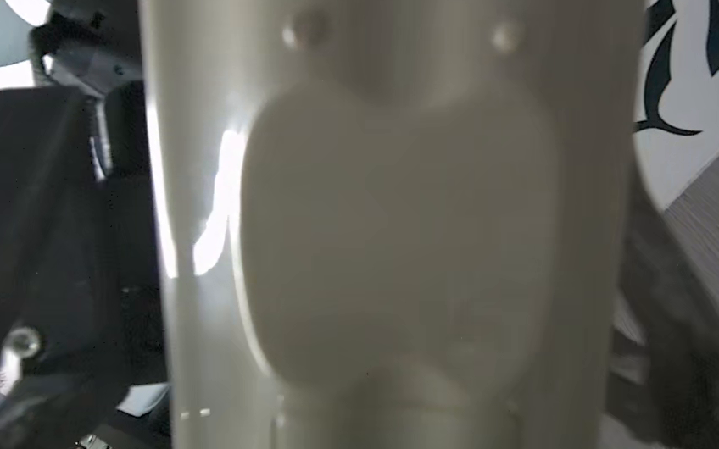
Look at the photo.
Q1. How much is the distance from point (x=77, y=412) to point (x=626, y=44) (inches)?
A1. approximately 4.8 in

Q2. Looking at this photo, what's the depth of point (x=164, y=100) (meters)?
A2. approximately 0.061 m

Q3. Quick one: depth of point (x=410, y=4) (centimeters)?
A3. approximately 5.4 cm

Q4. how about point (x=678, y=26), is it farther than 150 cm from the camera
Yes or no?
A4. no

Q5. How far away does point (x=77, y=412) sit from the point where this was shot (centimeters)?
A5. approximately 12.5 cm

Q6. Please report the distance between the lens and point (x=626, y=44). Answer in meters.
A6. approximately 0.056 m

